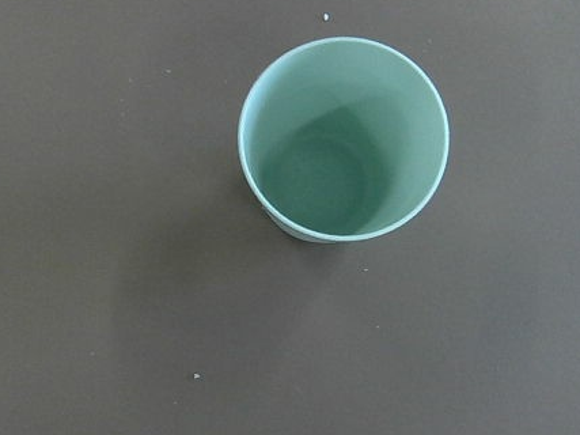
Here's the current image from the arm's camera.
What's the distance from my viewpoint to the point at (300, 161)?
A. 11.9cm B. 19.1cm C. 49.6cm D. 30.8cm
D.
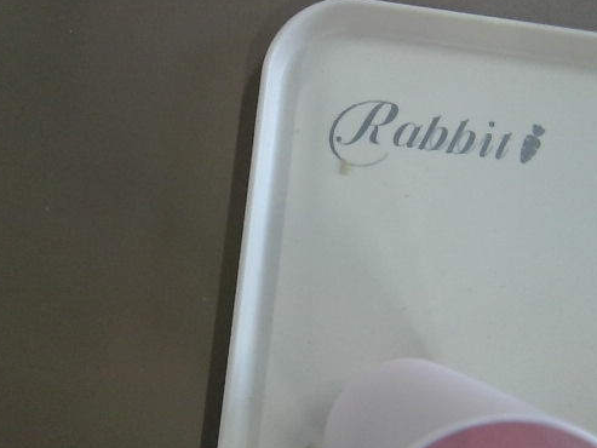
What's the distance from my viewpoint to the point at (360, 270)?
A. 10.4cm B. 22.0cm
B.
